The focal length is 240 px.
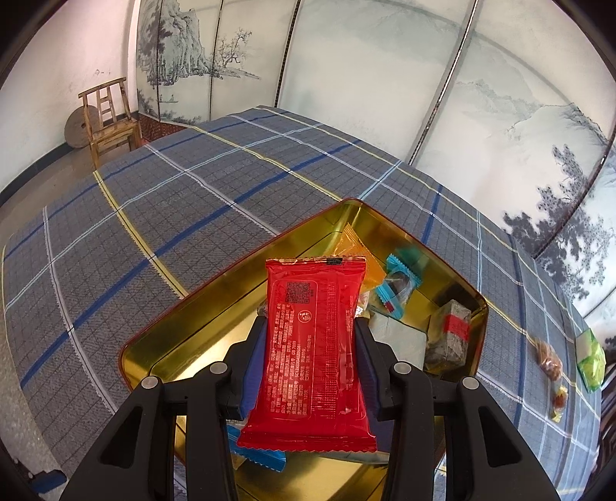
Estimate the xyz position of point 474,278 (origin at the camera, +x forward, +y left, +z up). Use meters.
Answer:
(0.271, -0.230, -0.024)

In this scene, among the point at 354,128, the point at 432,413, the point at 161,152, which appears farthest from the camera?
the point at 354,128

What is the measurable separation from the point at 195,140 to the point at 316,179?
233 millimetres

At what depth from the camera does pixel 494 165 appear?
44.7 cm

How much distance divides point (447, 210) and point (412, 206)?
0.09m

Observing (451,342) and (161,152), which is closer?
(451,342)

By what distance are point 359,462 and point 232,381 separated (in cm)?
11.8

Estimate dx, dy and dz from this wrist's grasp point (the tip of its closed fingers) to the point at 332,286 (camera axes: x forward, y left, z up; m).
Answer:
(0.002, -0.012, 0.022)

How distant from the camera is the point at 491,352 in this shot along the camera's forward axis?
0.20 meters

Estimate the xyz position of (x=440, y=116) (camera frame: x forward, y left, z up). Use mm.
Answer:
(465, -345, 378)

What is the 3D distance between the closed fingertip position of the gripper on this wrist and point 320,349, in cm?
2.4

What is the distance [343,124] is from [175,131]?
3.693 ft

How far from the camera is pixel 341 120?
0.63 meters

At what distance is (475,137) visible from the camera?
0.44 m

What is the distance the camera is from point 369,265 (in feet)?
0.57

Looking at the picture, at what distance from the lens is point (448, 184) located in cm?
56.6

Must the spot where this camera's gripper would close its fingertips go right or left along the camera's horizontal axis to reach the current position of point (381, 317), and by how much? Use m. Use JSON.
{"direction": "right", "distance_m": 0.058}

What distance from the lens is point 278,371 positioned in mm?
100

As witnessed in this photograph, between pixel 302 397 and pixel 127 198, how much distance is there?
0.973ft

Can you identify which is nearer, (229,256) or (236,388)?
(236,388)

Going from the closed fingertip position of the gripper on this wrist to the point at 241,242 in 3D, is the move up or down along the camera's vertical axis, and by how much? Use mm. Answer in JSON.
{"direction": "up", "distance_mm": 54}

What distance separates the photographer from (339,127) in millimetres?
645

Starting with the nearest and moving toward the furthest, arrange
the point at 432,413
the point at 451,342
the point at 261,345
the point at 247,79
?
the point at 432,413, the point at 261,345, the point at 451,342, the point at 247,79

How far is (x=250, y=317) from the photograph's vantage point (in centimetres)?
17.8

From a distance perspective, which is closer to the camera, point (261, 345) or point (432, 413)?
point (432, 413)

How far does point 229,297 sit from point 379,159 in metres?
0.41

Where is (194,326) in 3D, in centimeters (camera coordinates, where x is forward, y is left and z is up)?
(14.9, 8.1, -4.6)
